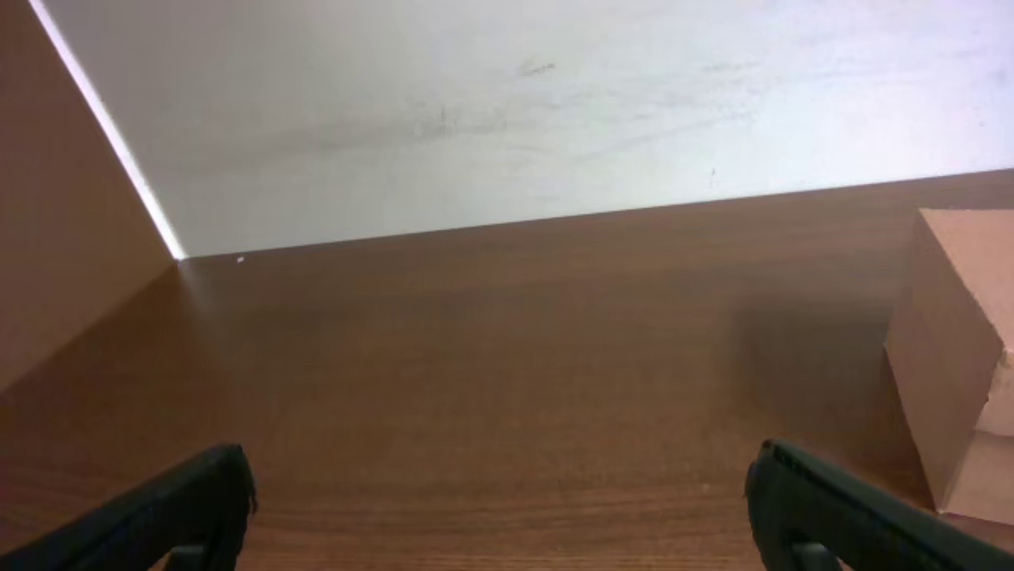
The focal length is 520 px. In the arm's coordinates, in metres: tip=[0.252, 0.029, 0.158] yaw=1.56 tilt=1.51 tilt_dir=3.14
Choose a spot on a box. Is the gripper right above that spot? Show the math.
Box: at (953, 319)
Where the gripper would land: below the picture
Offset right in the picture ≈ 0.204 m
Offset up in the picture ≈ 0.140 m
Picture right, in the arm's axes = (cos(yaw), sin(yaw)) = (cos(1.56), sin(1.56)) = (0.011, 1.000)
Picture up, in the arm's axes = (-sin(yaw), cos(yaw)) = (-1.000, 0.011)
Move = offset right × picture right + offset up × picture up = 0.204 × (0.011, 1.000) + 0.140 × (-1.000, 0.011) = (-0.138, 0.206) m
Target = tip + move = (0.252, 0.029) + (-0.138, 0.206) = (0.114, 0.235) m
Distance to move = √((-0.138)² + 0.206²) = 0.248 m
Lined up (within 0.02 m)? 0.248 ≥ 0.02, so no
